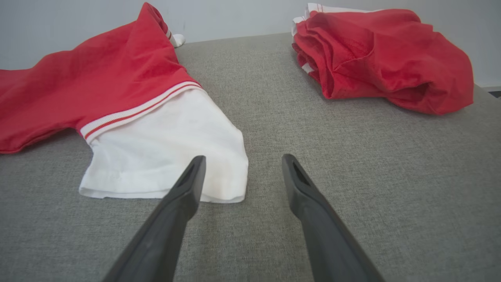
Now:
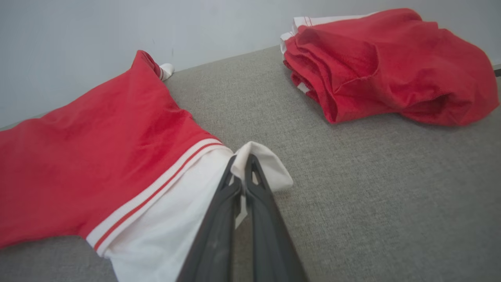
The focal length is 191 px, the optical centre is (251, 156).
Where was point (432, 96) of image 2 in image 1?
[415, 84]
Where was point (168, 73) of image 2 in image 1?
[178, 42]
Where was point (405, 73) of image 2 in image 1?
[396, 62]
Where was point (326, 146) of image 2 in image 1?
[319, 116]
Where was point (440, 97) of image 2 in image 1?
[422, 85]
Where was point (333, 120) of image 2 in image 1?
[329, 96]
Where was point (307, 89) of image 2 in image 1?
[310, 69]
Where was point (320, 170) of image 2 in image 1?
[312, 134]
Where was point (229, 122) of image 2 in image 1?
[236, 88]
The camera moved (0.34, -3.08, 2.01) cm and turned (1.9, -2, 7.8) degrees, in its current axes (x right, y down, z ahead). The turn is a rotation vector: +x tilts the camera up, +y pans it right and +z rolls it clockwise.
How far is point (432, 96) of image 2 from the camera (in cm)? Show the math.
In image 1: (415, 84)
Lens distortion: too large to triangulate
Estimated depth: about 12.9 cm
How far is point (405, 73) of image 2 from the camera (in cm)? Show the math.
In image 1: (396, 62)
Lens distortion: small
With the camera's turn undone = (396, 62) rotated by (-1.9, 2, -7.8) degrees = (390, 48)
Parallax in y = 48 - 73 = -25 px
Pixels from centre = 48 - 156 = -108 px
Depth = (focal length * move down - pixels from centre * move ahead) / parallax = (191 * (-3.08) - (-108) * 2.01) / (-25) = (-588.28 - (-217.08)) / (-25) = -371.2 / (-25) = 14.8 cm
